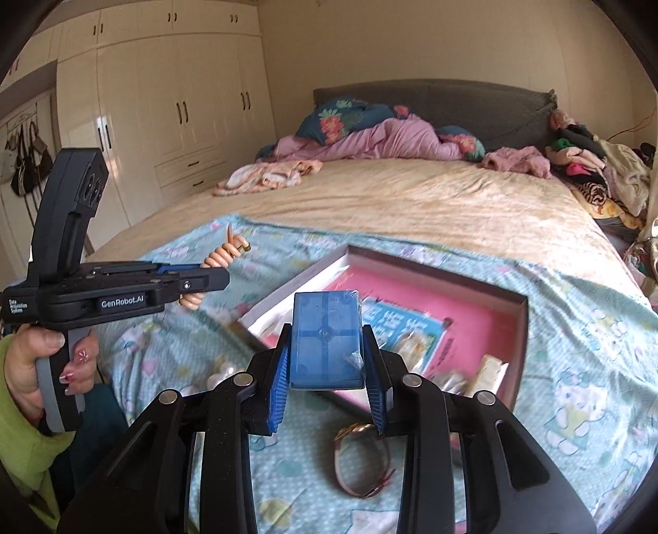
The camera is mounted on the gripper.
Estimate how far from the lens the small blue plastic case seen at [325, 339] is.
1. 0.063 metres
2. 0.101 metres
2

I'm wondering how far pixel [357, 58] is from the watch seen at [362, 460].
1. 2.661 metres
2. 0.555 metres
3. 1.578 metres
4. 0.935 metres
1

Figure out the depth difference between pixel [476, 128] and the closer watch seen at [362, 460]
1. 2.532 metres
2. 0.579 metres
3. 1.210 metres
3

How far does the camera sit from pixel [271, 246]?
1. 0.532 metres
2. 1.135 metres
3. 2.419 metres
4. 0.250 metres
1

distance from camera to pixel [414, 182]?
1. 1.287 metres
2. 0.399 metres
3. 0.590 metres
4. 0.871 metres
4

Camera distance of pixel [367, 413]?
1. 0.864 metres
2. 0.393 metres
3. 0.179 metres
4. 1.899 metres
3

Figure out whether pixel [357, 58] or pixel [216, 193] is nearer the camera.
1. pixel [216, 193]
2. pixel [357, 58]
1

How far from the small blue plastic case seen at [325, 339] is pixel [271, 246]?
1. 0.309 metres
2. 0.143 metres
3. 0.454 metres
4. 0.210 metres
3

